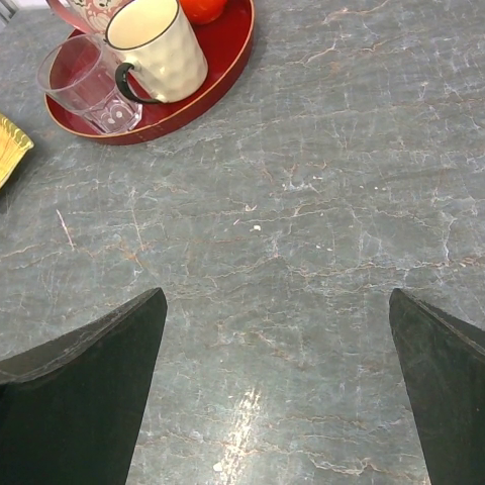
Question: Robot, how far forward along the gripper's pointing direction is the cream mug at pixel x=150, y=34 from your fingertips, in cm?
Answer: 37.3 centimeters

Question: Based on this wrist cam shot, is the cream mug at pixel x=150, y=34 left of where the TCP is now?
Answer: yes

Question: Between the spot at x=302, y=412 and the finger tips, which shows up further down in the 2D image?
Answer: the spot at x=302, y=412

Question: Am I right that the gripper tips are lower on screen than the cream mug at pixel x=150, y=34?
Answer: yes

